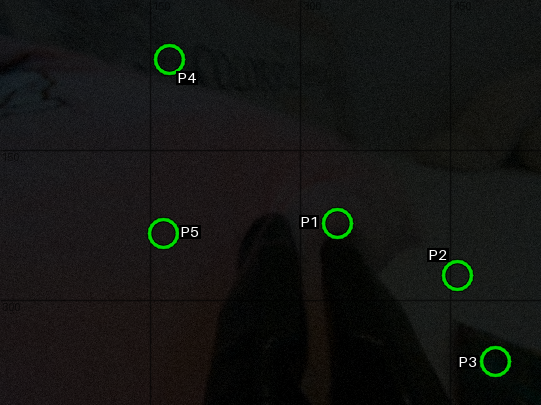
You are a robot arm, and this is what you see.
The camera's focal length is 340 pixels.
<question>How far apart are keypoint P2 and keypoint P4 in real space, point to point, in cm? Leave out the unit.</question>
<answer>46.6</answer>
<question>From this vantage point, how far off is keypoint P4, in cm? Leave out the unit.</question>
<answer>40.7</answer>
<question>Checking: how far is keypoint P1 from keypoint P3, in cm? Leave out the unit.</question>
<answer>32.2</answer>
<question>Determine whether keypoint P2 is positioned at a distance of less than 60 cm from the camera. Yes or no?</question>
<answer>yes</answer>
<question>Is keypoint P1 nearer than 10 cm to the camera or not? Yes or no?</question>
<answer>yes</answer>
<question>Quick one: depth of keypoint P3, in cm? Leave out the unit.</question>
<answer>30.5</answer>
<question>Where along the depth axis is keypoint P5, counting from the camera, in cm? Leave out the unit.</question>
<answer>10.9</answer>
